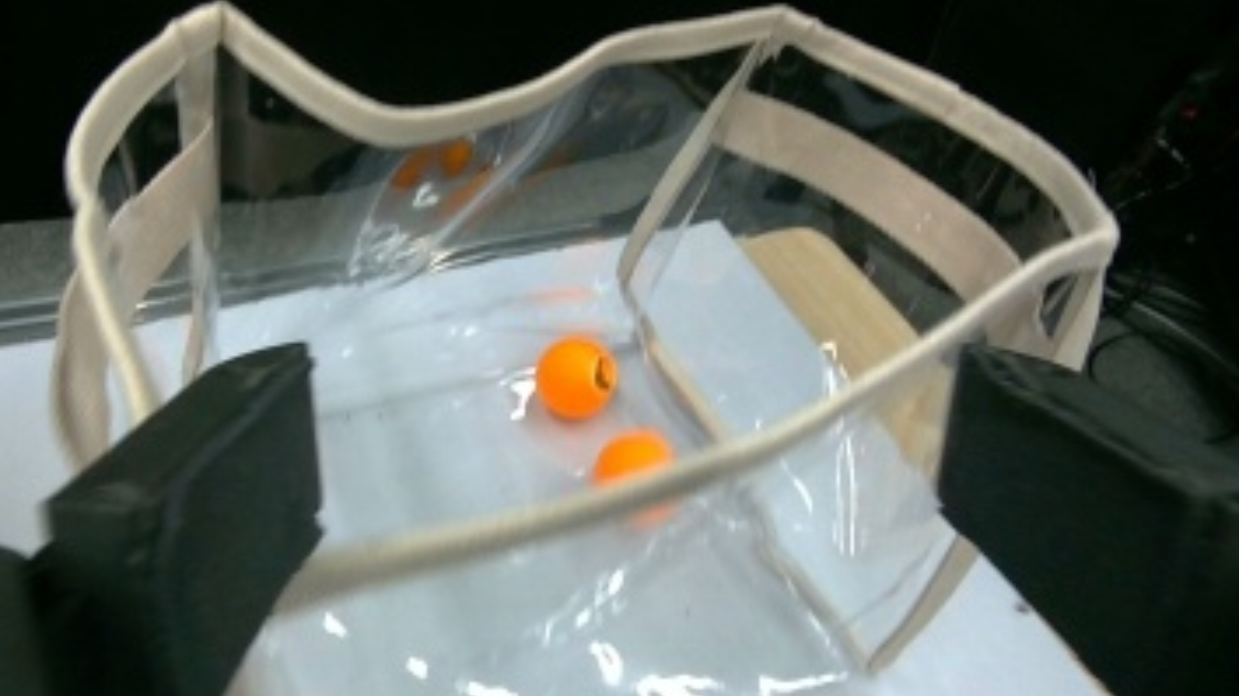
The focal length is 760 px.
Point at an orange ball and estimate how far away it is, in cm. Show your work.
Location: (575, 365)
Endpoints: (575, 337), (575, 417)
Size in the image = 417 - 337 = 80 px
Real size ~ 3.9 cm
Distance from the camera = focal length * real size / size in the image = 760 * 3.9 / 80 = 37.0 cm
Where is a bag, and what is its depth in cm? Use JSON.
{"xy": [281, 197], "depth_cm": 25.5}
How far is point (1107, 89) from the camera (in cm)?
125.3
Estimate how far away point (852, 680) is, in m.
0.318
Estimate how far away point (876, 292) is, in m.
0.479
